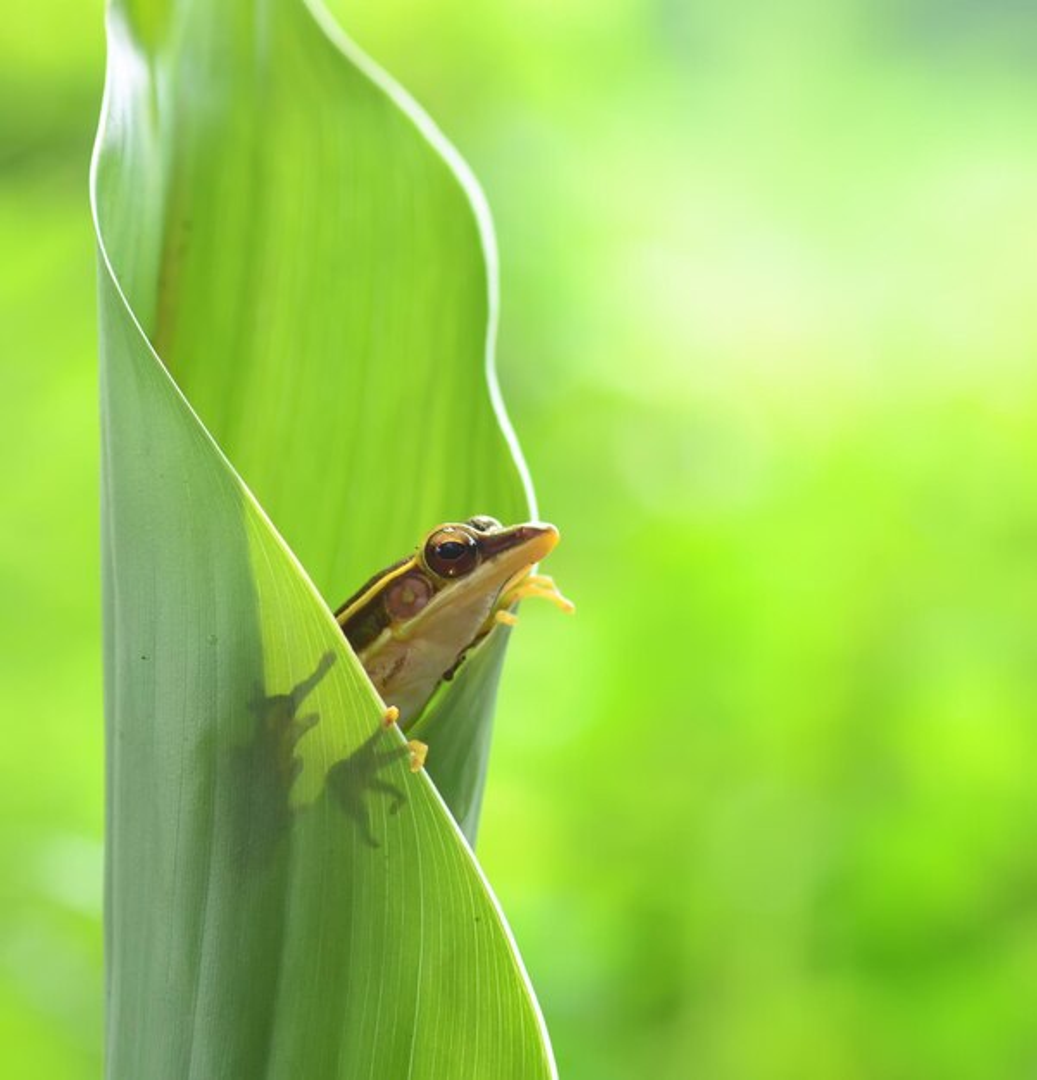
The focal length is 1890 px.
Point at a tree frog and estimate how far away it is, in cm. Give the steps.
Position in the image: (442, 608)
Opposite edges: (368, 675), (539, 521)
Apparent span = √((539 − 368)² + (675 − 521)²) = 230 px
Physical span ≈ 2.7 cm
Depth = focal length × physical span ÷ apparent span = 1890 × 2.7 ÷ 230 = 22.2 cm
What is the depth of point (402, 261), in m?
0.229
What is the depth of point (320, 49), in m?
0.223
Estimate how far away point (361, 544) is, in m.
0.226
